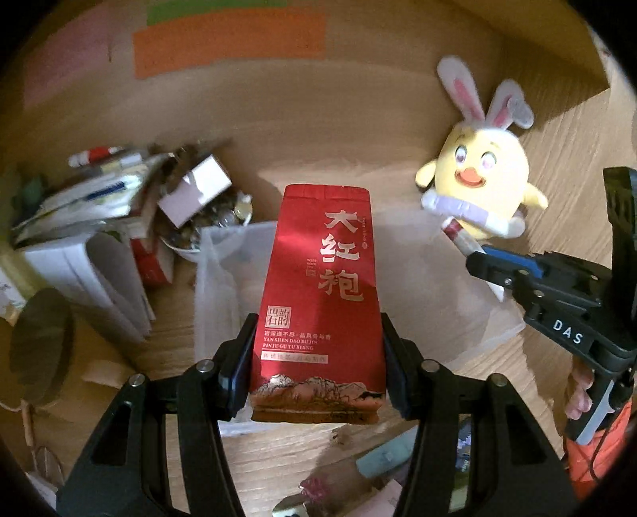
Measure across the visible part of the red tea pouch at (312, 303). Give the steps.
Actual span ≈ 5.3 cm
Edge pixels: (261, 302), (378, 306)
Apparent span = √((378 - 261)² + (306 - 302)²) = 117 px
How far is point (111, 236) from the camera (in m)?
0.15
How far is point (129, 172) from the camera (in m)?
0.15
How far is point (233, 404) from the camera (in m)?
0.07
